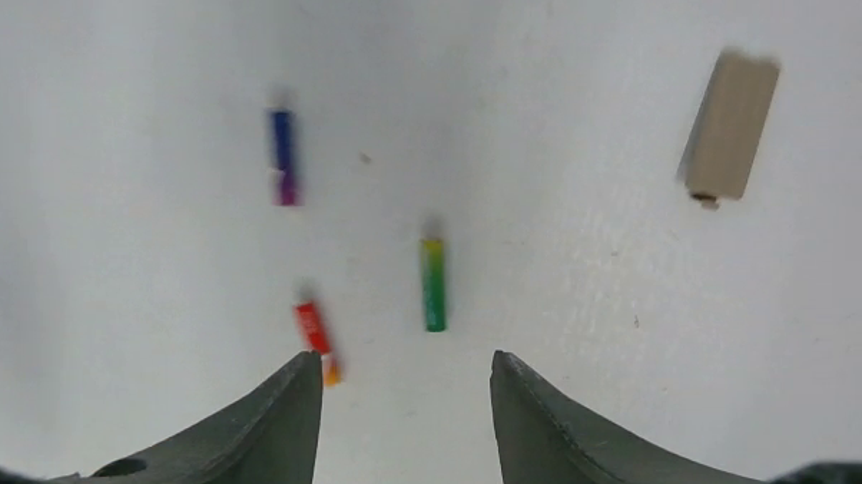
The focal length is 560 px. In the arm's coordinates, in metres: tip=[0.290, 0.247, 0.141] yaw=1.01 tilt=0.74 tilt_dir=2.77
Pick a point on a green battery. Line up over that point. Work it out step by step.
Green battery: at (430, 247)
Where the gripper would land: (454, 294)
Offset right in the image: about -0.011 m
Offset up in the image: about 0.023 m
Image right, in the arm's axes = (cos(yaw), sin(yaw)) = (cos(1.01), sin(1.01)) = (0.532, 0.847)
Image up, in the arm's axes = (-sin(yaw), cos(yaw)) = (-0.847, 0.532)
Move = offset right * image right + offset up * image up = -0.011 * (0.532, 0.847) + 0.023 * (-0.847, 0.532) = (-0.025, 0.003) m
Goal = tip + move = (0.290, 0.247) + (-0.025, 0.003) = (0.265, 0.250) m
Distance to move = sqrt((-0.025)^2 + 0.003^2) = 0.025 m
Lined up before the move (within 0.02 m)? 0.025 >= 0.02, so no
